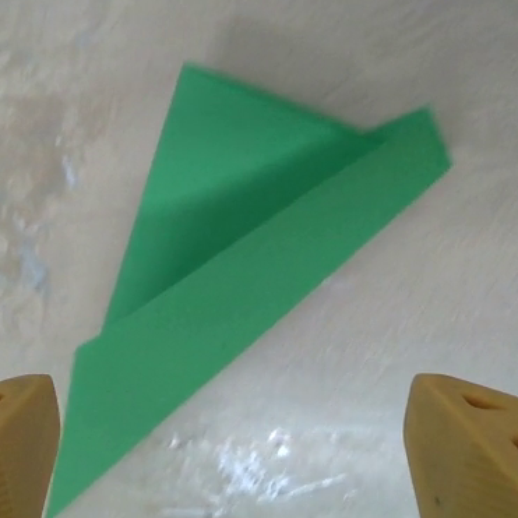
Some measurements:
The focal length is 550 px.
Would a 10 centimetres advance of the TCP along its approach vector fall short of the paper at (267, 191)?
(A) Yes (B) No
B
